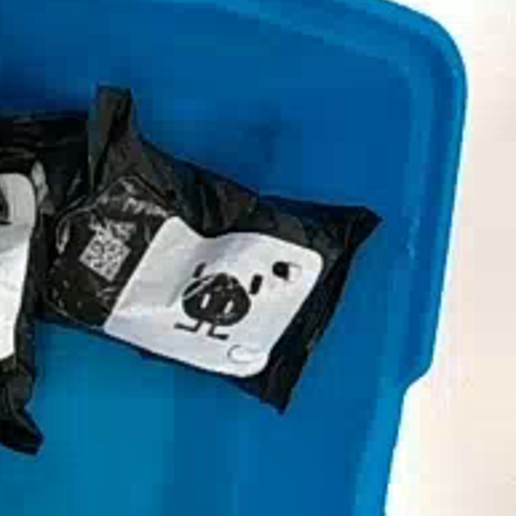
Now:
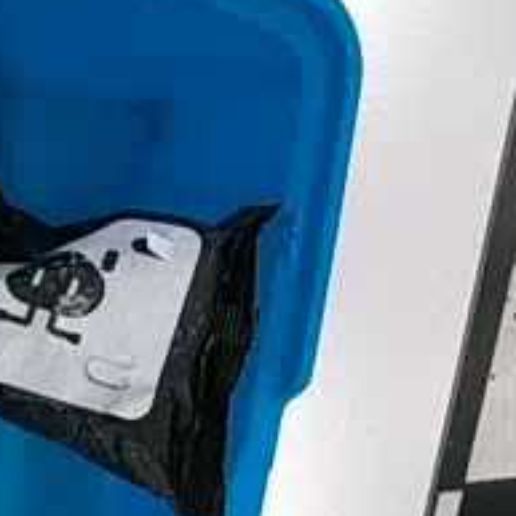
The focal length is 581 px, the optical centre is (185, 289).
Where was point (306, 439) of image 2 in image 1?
[410, 429]
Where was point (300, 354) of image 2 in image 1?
[420, 343]
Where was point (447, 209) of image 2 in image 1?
out of view
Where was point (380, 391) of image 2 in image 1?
[479, 383]
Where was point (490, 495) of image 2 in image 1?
out of view
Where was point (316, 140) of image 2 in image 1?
[427, 154]
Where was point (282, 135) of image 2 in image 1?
[394, 151]
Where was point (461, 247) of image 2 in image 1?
out of view
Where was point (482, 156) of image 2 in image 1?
out of view
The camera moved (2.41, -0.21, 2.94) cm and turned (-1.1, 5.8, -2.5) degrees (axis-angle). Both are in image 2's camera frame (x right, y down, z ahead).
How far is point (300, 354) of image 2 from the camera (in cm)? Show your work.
Same point in image 1: (420, 343)
Lens distortion: small
With the camera's turn undone = (420, 343) rotated by (1.1, -5.8, 2.5) degrees = (352, 339)
Shift in x = 352 - 300 = 52 px
Pixels from centre = 352 - 185 = 167 px
Depth = (focal length × move right - pixels from centre × move ahead) / shift = (581 × 2.41 - 167 × 2.94) / 52 = (1400.21 - 490.98) / 52 = 909.23 / 52 = 17.5 cm
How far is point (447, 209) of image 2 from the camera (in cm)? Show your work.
Same point in image 1: out of view, so can't triangulate
Estimated depth ≈ 30.7 cm
